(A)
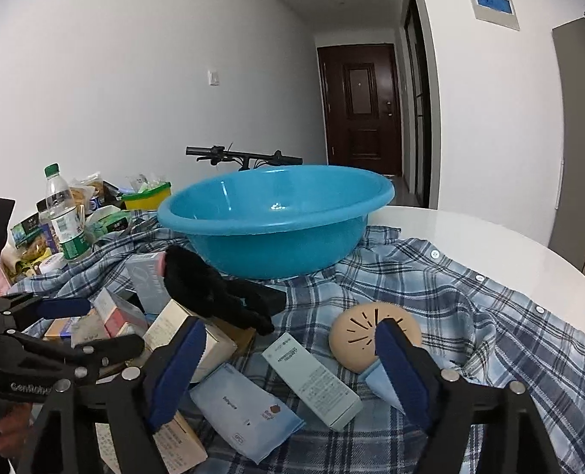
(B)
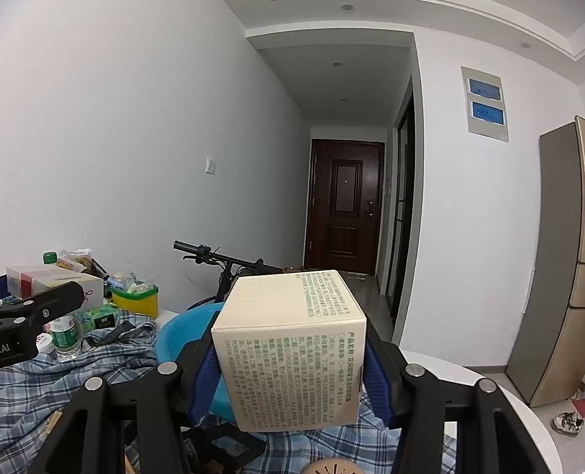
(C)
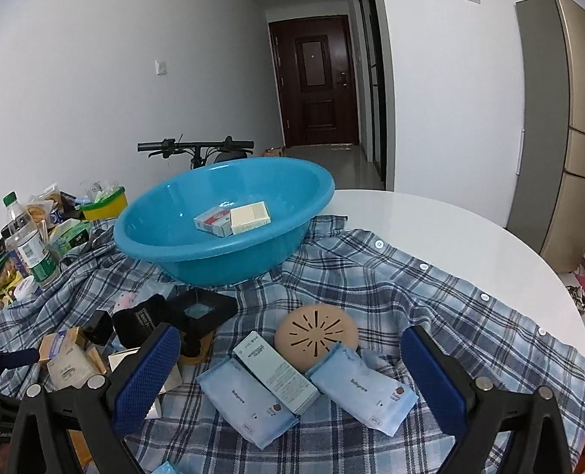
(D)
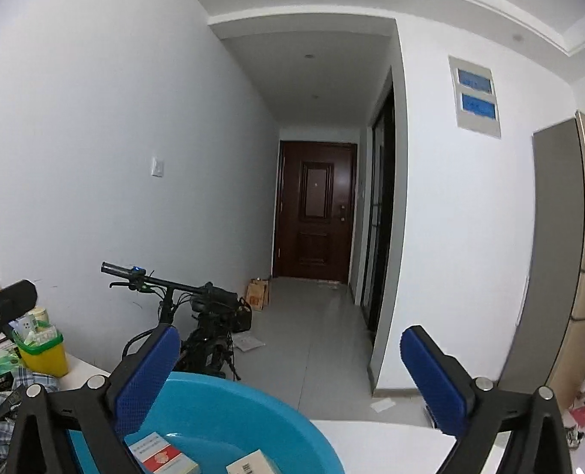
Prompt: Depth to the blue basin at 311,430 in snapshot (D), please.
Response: 23.9 cm

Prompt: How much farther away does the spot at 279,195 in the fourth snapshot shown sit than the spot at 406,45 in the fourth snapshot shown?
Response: 291.0 cm

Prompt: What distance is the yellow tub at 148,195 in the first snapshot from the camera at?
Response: 56.6 cm

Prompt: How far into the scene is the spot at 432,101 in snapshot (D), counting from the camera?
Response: 117.7 cm

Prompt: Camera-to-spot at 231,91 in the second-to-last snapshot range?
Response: 208.0 cm

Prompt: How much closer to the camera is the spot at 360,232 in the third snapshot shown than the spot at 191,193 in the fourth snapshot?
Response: 119.7 cm

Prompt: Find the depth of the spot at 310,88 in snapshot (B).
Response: 273.1 cm

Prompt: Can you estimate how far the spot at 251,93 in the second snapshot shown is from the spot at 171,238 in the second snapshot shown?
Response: 136.6 cm

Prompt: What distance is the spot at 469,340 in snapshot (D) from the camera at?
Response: 125.0 cm

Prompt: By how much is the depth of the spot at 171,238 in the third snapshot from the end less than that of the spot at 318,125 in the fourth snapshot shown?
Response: 257.7 cm

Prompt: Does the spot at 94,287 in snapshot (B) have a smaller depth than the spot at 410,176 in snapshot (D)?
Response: Yes

